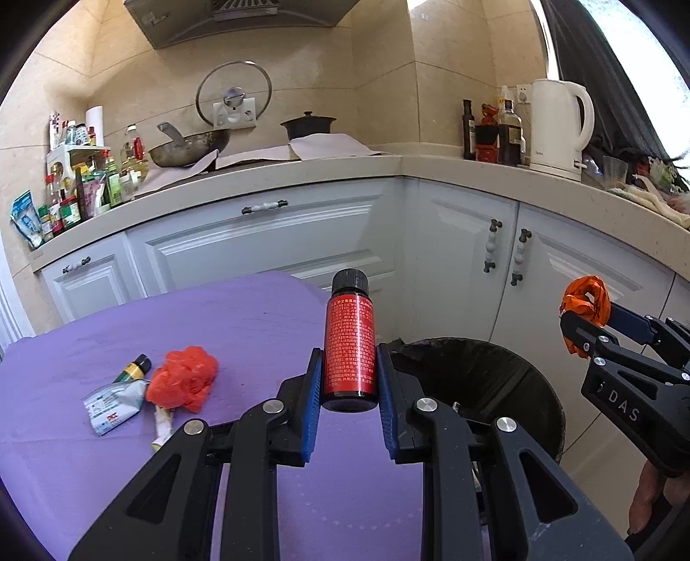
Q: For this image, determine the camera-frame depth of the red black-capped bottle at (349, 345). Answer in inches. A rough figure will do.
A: 4 in
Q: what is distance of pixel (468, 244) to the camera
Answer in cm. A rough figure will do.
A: 58 cm
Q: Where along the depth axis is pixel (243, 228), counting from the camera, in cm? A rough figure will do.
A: 63 cm
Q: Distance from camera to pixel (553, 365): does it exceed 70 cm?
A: nope
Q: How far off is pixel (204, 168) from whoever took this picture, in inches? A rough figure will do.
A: 22 in
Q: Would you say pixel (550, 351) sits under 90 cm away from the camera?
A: yep
